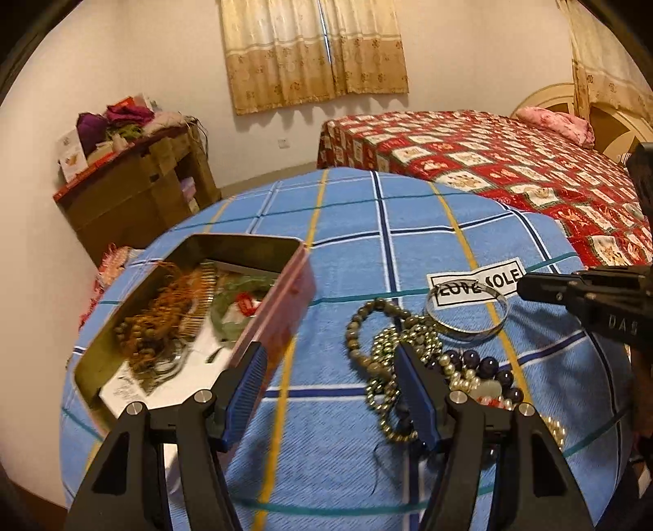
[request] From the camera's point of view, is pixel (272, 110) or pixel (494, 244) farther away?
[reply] Pixel (272, 110) is the more distant one.
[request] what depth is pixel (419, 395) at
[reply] Pixel (419, 395) sits about 8.0 cm away.
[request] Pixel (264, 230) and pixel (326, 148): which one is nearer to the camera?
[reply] pixel (264, 230)
